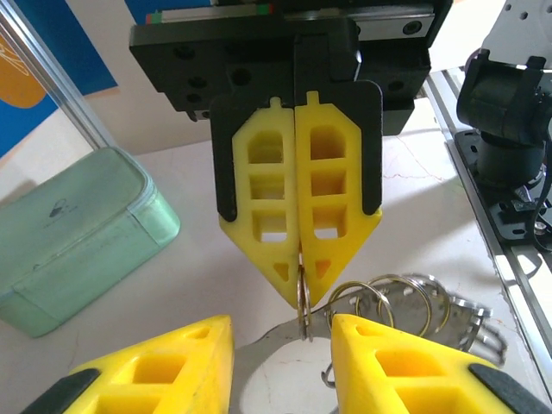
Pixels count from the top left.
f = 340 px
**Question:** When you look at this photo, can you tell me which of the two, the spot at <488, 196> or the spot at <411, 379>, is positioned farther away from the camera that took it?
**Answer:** the spot at <488, 196>

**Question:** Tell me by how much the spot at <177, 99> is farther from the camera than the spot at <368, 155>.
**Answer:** around 29 millimetres

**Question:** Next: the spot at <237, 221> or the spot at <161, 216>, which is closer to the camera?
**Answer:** the spot at <237, 221>

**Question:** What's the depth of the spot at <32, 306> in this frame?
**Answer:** around 410 millimetres

